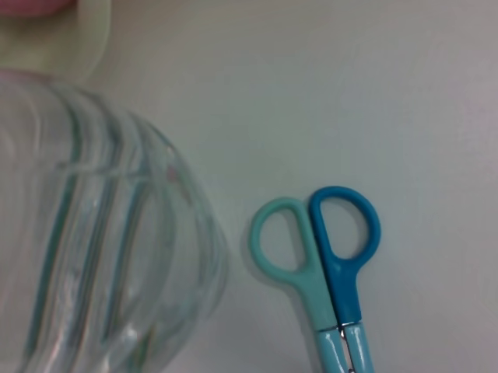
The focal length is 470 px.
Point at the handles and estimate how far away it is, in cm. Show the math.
Location: (319, 237)
Edge pixels: (322, 261), (377, 246)
Apparent span = sqrt((377 - 322)^2 + (261 - 246)^2) = 57 px
Real span ≈ 2.4 cm
Depth = focal length * real span / apparent span = 470 * 2.4 / 57 = 19.8 cm
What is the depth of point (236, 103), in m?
0.21
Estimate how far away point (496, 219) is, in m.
0.20
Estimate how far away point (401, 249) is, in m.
0.20
